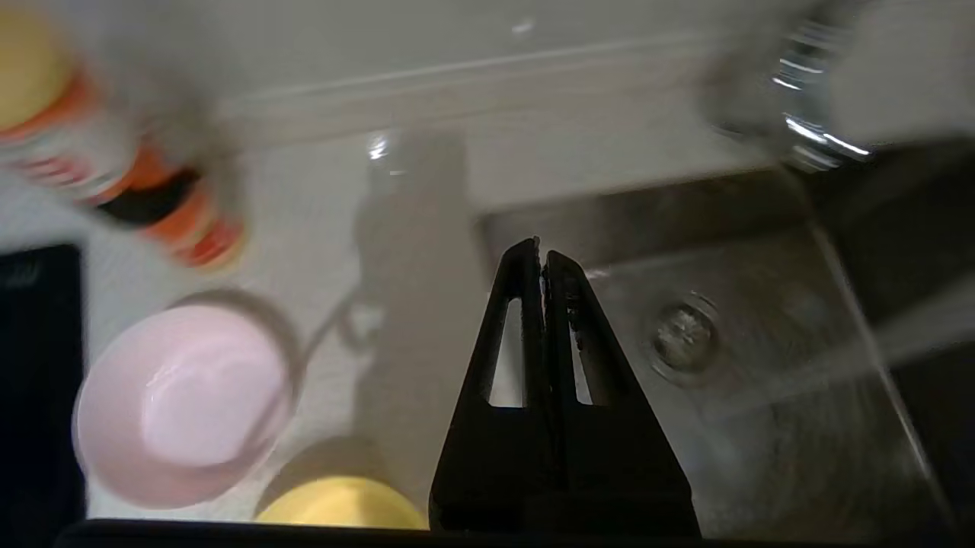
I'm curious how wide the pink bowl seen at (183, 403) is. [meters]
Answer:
around 0.112m
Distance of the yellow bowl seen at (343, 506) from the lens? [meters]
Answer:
around 0.309m
